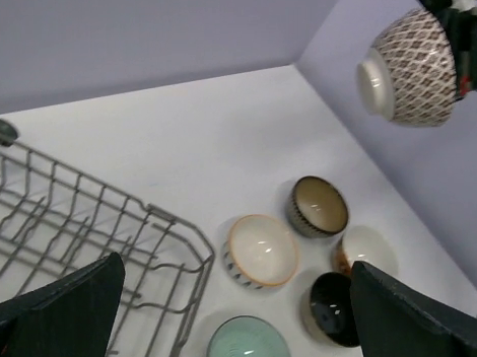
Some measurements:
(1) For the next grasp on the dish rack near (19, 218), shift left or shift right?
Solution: left
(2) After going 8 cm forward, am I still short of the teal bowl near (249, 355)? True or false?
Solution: true
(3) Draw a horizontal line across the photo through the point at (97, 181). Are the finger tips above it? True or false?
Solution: false
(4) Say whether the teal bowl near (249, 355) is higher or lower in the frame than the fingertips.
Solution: lower
